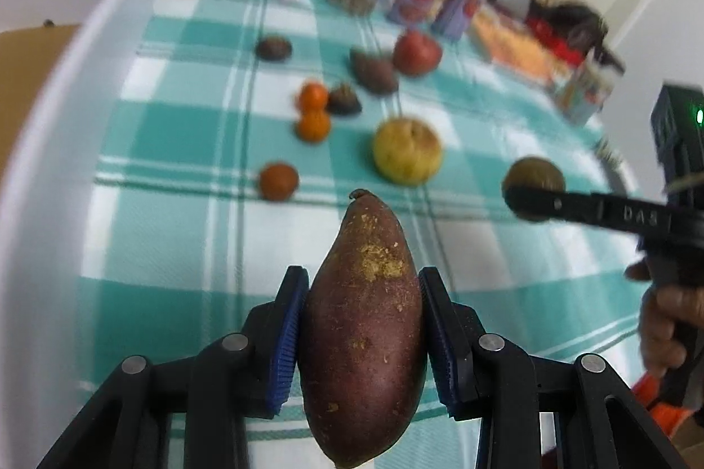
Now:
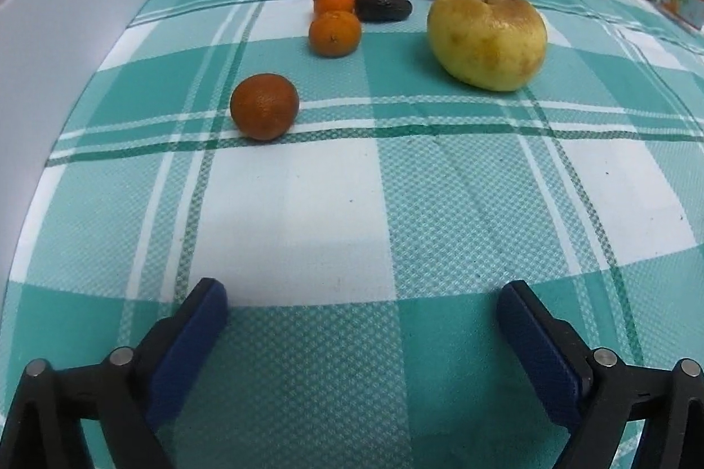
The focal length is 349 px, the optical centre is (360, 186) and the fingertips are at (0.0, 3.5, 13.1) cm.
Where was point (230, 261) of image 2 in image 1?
[268, 278]
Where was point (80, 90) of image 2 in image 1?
[109, 116]
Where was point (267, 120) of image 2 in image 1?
[284, 193]
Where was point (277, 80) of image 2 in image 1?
[290, 170]
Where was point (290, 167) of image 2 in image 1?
[293, 221]
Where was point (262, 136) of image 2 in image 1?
[277, 200]
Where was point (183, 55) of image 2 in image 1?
[201, 111]
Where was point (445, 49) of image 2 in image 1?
[382, 160]
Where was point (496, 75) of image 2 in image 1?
[408, 179]
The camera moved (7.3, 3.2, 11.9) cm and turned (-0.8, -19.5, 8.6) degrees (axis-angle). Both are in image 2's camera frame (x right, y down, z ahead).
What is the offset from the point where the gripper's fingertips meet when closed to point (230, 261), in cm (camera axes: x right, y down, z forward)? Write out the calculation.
Same point in image 1: (268, 278)
Lens distortion: small
With the camera's turn undone = (268, 278) rotated by (0.8, 19.5, -8.6) degrees = (403, 274)
Disparity in x = 403 - 230 = 173 px
Pixels from centre = 403 - 360 = 43 px
Depth = (focal length * move right - pixels from centre * move ahead) / disparity = (349 * 7.3 - 43 * 11.9) / 173 = (2547.7 - 511.7) / 173 = 2036 / 173 = 11.8 cm
Right of the camera ~ -4.7 cm
Down from the camera ~ 2.7 cm
From the fingertips = (right, down, depth) - fingertips = (-4.7, 2.7, 11.8) - (0.0, 3.5, 13.1) = (-4.7, -0.8, -1.3) cm
Would closing now pinch that exact spot? maybe
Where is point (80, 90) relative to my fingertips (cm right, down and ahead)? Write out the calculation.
Same point in image 1: (109, 116)
Lens distortion: too large to triangulate
Estimated depth ~ 18.9 cm
Right of the camera ~ -20.8 cm
Down from the camera ~ -7.1 cm
From the fingertips = (right, down, depth) - fingertips = (-20.8, -7.1, 18.9) - (0.0, 3.5, 13.1) = (-20.8, -10.6, 5.8) cm
Would closing now pinch that exact spot? no
